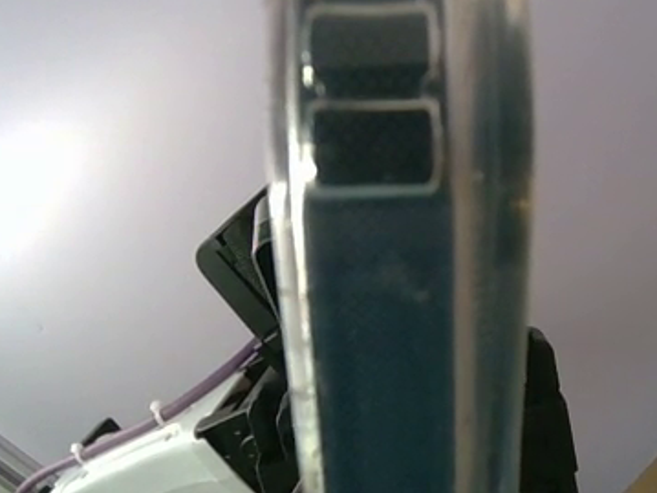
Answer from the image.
Compare the point at (603, 334) with the point at (79, 427): which one is closer to the camera?
Answer: The point at (603, 334)
Compare the point at (601, 264) with the point at (196, 464): which one is closer to the camera?
Answer: The point at (196, 464)
Compare the point at (143, 94) with the point at (247, 475): which one is closer to the camera?
Answer: The point at (247, 475)
